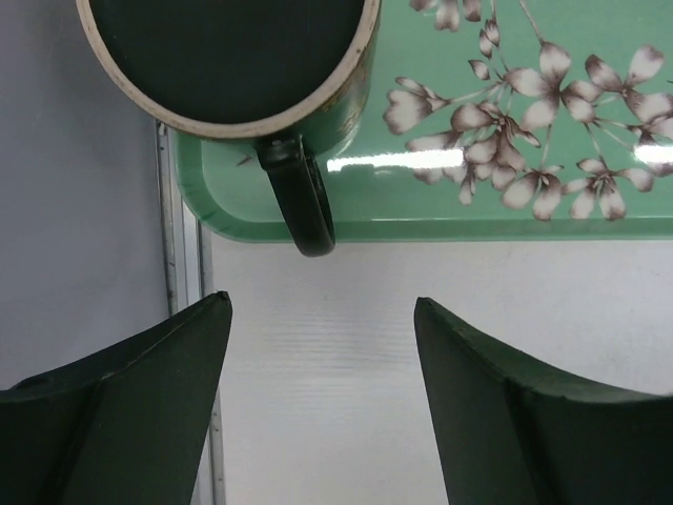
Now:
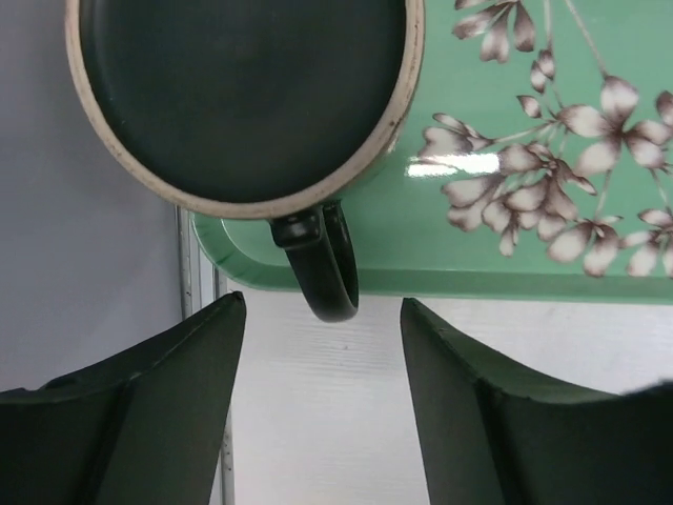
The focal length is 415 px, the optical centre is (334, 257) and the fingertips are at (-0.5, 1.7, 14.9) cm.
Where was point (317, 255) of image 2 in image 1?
[298, 179]
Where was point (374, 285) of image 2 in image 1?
[352, 234]
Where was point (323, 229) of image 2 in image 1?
[303, 155]
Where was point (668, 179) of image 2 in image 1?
[599, 131]
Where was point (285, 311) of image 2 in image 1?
[267, 266]
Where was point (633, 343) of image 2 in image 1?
[580, 280]
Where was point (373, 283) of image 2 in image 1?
[351, 232]
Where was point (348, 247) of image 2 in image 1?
[324, 196]
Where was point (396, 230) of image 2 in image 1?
[370, 187]
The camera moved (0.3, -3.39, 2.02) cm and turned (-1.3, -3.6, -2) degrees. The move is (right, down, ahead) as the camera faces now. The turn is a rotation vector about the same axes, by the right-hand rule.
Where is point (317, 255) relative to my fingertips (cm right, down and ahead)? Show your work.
Match in image 1: (298, 179)
Lens distortion: small
Corrected for the turn = (298, 179) rotated by (1.3, 3.6, 2) degrees = (327, 169)
Shift in y = 169 - 255 = -86 px
Pixels from centre = 169 - 257 = -88 px
Depth = (focal length * move down - pixels from centre * move ahead) / shift = (415 * (-3.39) - (-88) * 2.02) / (-86) = (-1406.85 - (-177.76)) / (-86) = -1229.09 / (-86) = 14.3 cm
Right of the camera = (x - centre x) * depth / focal length = (317 - 334) * 14.3 / 415 = -0.6 cm
Down from the camera = (y - centre y) * depth / focal length = (255 - 257) * 14.3 / 415 = -0.1 cm
From the fingertips = (right, down, depth) - fingertips = (-0.6, -0.1, 14.3) - (-0.5, 1.7, 14.9) = (-0.1, -1.8, -0.6) cm
Between the fingers? maybe
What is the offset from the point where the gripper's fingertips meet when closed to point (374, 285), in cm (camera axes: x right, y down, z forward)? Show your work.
Match in image 1: (352, 234)
Lens distortion: small
Corrected for the turn = (352, 234) rotated by (1.3, 3.6, 2) degrees = (379, 226)
Shift in y = 226 - 285 = -59 px
Pixels from centre = 226 - 257 = -31 px
Depth = (focal length * move down - pixels from centre * move ahead) / shift = (415 * (-3.39) - (-31) * 2.02) / (-59) = (-1406.85 - (-62.62)) / (-59) = -1344.23 / (-59) = 22.8 cm
Right of the camera = (x - centre x) * depth / focal length = (374 - 334) * 22.8 / 415 = 2.2 cm
Down from the camera = (y - centre y) * depth / focal length = (285 - 257) * 22.8 / 415 = 1.5 cm
From the fingertips = (right, down, depth) - fingertips = (2.2, 1.5, 22.8) - (-0.5, 1.7, 14.9) = (2.7, -0.2, 7.9) cm
Between the fingers? no
